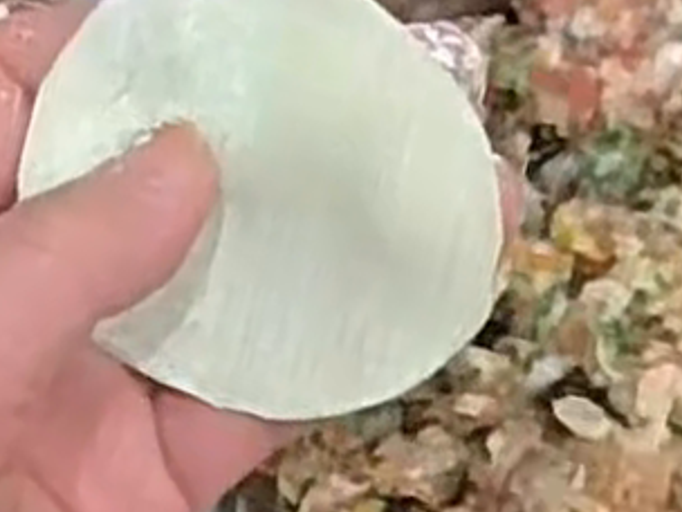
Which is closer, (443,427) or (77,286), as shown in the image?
(77,286)

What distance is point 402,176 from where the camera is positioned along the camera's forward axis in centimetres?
22.8

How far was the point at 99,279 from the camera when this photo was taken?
0.218 meters

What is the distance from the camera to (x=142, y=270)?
0.736ft

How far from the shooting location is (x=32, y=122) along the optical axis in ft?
0.789

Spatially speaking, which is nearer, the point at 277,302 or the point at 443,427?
the point at 277,302

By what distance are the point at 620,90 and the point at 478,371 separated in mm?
69

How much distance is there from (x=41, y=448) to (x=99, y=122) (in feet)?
0.165

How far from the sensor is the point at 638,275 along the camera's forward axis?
30.4cm

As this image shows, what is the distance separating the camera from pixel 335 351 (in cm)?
24.3

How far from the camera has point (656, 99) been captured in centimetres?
32.6

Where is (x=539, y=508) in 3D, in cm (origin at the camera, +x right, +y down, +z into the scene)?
(3.5, 4.4, 28.2)

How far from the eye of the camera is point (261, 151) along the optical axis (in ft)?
0.776

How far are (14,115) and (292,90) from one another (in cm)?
4.3

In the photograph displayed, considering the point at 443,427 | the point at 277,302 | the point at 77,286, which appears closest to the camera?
the point at 77,286

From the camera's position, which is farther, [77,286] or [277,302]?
[277,302]

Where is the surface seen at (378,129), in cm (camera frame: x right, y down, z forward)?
(0.5, -1.8, 22.8)

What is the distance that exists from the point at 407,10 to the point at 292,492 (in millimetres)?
105

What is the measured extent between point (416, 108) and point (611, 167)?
0.109m

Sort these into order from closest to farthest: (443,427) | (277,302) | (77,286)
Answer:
(77,286) < (277,302) < (443,427)

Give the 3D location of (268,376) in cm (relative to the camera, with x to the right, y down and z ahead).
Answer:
(-1.1, 1.9, 24.8)

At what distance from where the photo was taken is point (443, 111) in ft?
0.736
